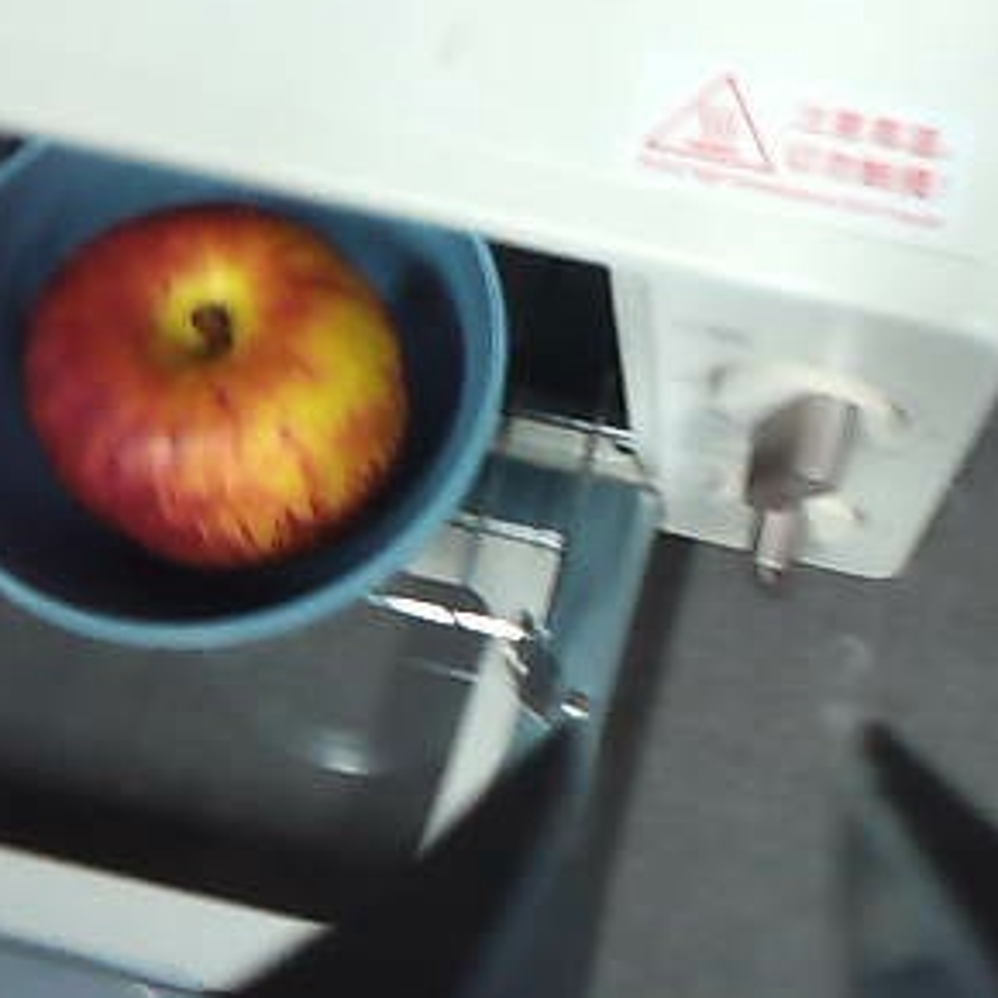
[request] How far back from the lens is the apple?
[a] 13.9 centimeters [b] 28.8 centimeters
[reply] b
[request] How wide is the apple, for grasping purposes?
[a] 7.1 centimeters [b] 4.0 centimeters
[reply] a
